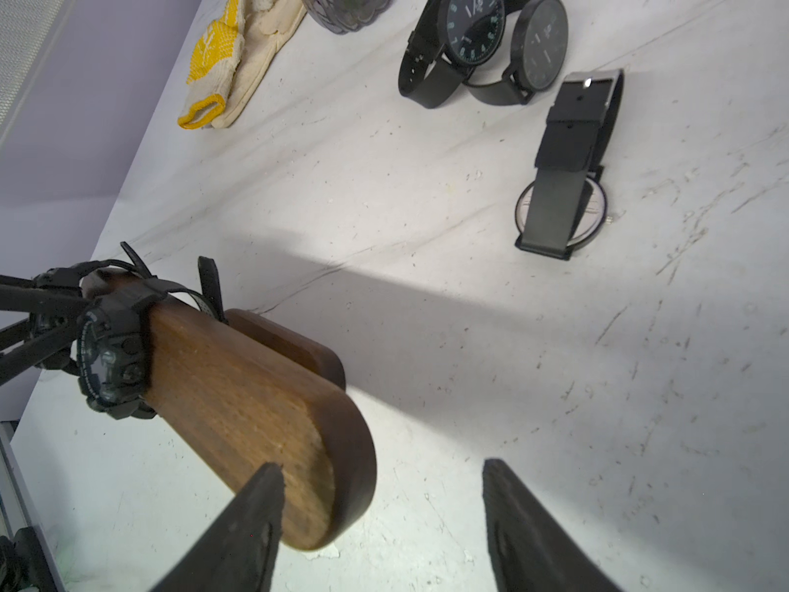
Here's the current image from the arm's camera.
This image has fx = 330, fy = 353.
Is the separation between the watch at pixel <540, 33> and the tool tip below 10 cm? no
